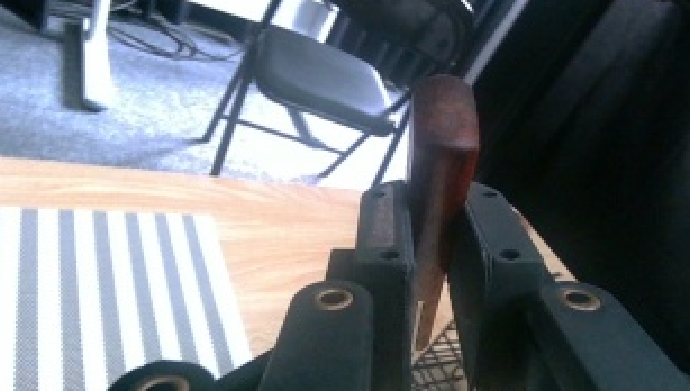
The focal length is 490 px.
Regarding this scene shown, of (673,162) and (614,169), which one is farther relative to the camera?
(614,169)

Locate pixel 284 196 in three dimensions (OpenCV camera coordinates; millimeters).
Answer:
(-63, 2, 521)

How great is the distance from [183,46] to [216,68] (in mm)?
166

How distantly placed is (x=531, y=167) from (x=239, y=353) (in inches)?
61.70

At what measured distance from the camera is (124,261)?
0.374 m

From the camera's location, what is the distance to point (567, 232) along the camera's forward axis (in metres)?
1.536

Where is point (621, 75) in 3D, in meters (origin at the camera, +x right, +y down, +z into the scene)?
(0.870, -0.378, 1.474)

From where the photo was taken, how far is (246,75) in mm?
1165

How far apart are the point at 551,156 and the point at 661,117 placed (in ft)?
1.201

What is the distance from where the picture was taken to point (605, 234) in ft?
4.672

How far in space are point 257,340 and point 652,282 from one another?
4.290ft

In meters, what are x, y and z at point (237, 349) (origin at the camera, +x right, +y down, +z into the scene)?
(-0.077, 0.112, 0.357)

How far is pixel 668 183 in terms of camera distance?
130.1 cm

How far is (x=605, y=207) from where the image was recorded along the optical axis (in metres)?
1.440

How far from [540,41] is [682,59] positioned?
0.397 metres

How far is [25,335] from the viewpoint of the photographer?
0.305 metres

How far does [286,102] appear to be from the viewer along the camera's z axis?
3.819 ft

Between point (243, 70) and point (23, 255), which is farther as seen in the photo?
point (243, 70)

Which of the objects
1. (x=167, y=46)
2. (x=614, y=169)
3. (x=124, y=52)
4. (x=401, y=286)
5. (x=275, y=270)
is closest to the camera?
(x=401, y=286)

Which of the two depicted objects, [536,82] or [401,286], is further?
[536,82]

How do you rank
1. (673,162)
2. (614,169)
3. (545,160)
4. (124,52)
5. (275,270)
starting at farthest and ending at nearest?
(124,52)
(545,160)
(614,169)
(673,162)
(275,270)

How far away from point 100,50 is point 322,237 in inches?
59.41

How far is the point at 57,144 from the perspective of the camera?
133.2cm
